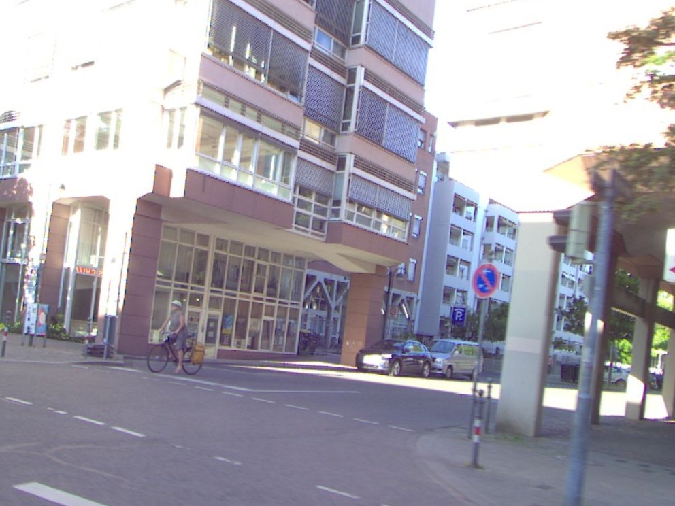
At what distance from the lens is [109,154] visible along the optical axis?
73.8 ft

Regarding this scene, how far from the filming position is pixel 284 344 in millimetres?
34323

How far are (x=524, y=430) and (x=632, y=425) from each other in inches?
286

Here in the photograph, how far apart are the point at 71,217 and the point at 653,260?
63.5 ft

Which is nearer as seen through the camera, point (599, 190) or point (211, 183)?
point (599, 190)

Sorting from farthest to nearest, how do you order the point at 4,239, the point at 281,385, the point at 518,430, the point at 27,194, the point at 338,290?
the point at 338,290, the point at 4,239, the point at 27,194, the point at 281,385, the point at 518,430

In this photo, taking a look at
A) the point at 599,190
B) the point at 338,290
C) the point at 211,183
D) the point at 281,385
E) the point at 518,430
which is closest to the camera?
the point at 599,190

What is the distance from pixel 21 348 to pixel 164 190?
21.5ft

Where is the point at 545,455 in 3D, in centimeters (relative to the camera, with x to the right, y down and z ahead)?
(332, 316, 1118)

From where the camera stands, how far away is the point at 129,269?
68.5 ft

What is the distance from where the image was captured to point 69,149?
23809 mm

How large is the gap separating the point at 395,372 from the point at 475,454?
1920 cm

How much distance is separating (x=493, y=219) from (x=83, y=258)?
55.2 meters

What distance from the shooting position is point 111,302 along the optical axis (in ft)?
68.9

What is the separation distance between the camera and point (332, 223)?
2840cm

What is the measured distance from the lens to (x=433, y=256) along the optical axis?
62.5 metres

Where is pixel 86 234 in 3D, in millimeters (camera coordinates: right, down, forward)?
(-9712, -756, 25160)

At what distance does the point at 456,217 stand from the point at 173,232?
38712 millimetres

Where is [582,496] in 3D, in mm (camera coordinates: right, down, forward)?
(2438, 2357, 6960)

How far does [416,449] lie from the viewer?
10.1 m

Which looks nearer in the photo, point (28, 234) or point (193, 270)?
point (28, 234)

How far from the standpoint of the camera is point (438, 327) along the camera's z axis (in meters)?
61.3

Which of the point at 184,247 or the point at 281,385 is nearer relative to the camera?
the point at 281,385
